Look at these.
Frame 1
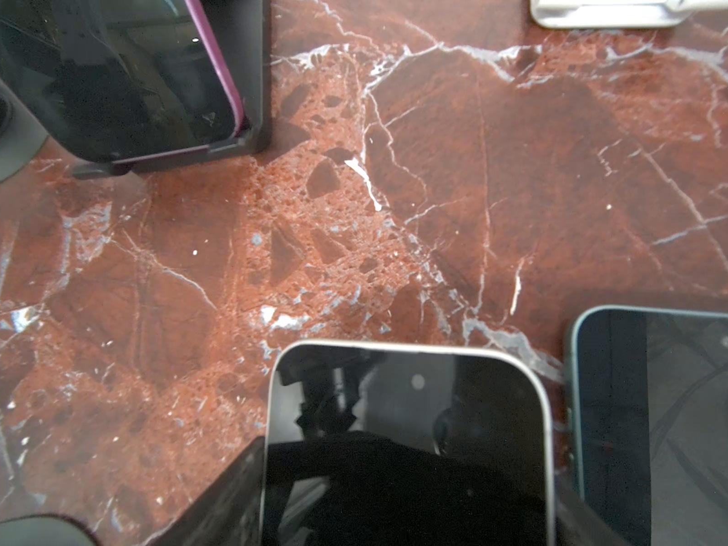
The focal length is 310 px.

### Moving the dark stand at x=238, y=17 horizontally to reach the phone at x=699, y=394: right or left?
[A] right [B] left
A

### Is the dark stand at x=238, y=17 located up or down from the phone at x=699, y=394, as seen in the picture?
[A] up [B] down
A

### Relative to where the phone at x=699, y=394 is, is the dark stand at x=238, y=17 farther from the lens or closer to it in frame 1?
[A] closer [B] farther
B

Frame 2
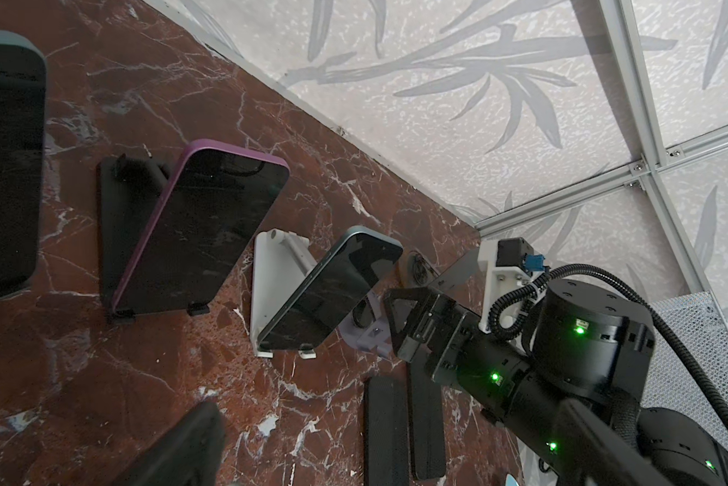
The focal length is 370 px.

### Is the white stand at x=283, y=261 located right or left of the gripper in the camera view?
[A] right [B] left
B

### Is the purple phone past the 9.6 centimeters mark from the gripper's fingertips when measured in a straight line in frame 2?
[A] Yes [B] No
A

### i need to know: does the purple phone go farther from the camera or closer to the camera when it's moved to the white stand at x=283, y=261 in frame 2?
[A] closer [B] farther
B

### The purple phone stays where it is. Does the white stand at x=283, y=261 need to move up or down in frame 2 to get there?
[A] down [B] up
B

